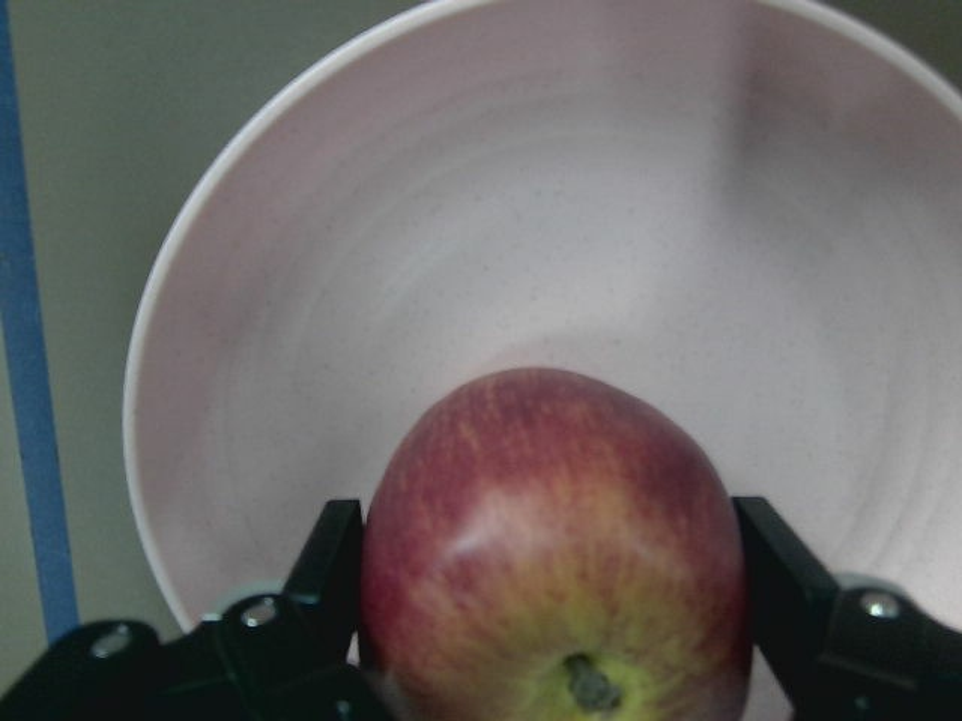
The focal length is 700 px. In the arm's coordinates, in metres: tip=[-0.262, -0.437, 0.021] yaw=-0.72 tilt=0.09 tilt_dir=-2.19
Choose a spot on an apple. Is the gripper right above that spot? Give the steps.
Apple: at (556, 526)
Where the gripper would land: (544, 528)
Offset right in the picture ~ -0.001 m
Offset up in the picture ~ 0.028 m
Picture right, in the arm's axes = (cos(yaw), sin(yaw)) = (cos(-0.72), sin(-0.72)) = (0.752, -0.659)
Picture up, in the arm's axes = (-sin(yaw), cos(yaw)) = (0.659, 0.752)
Move = offset right * picture right + offset up * picture up = -0.001 * (0.752, -0.659) + 0.028 * (0.659, 0.752) = (0.018, 0.022) m
New position = tip + move = (-0.262, -0.437) + (0.018, 0.022) = (-0.244, -0.415) m
Distance to move = sqrt(0.018**2 + 0.022**2) = 0.028 m
Lined up (within 0.02 m)? 0.028 >= 0.02, so no
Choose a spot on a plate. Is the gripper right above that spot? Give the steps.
Plate: at (453, 226)
Where the gripper would land: (544, 528)
Offset right in the picture ~ -0.018 m
Offset up in the picture ~ 0.066 m
Picture right, in the arm's axes = (cos(yaw), sin(yaw)) = (cos(-0.72), sin(-0.72)) = (0.752, -0.659)
Picture up, in the arm's axes = (-sin(yaw), cos(yaw)) = (0.659, 0.752)
Move = offset right * picture right + offset up * picture up = -0.018 * (0.752, -0.659) + 0.066 * (0.659, 0.752) = (0.030, 0.061) m
New position = tip + move = (-0.262, -0.437) + (0.030, 0.061) = (-0.232, -0.376) m
Distance to move = sqrt(0.030**2 + 0.061**2) = 0.068 m
Lined up (within 0.02 m)? 0.068 >= 0.02, so no
